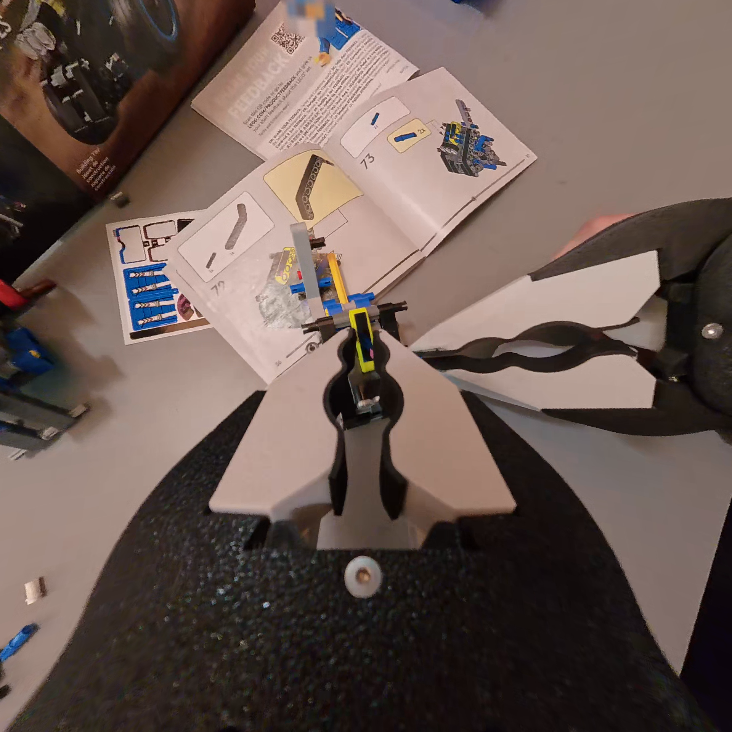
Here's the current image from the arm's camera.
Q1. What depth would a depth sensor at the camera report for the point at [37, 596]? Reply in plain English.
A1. Along the camera's viewing axis, the point at [37, 596] is 6.0 inches out.

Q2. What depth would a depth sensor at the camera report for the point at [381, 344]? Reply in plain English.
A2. Along the camera's viewing axis, the point at [381, 344] is 4.9 inches out.

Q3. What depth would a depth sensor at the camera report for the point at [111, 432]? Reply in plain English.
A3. Along the camera's viewing axis, the point at [111, 432] is 6.8 inches out.

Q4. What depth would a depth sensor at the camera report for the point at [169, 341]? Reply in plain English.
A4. Along the camera's viewing axis, the point at [169, 341] is 7.3 inches out.

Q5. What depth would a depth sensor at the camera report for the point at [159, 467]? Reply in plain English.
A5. Along the camera's viewing axis, the point at [159, 467] is 6.8 inches out.

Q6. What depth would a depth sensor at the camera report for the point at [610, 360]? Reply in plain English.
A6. Along the camera's viewing axis, the point at [610, 360] is 5.0 inches out.

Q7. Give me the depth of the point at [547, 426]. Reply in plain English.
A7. The distance between the lens and the point at [547, 426] is 8.0 inches.

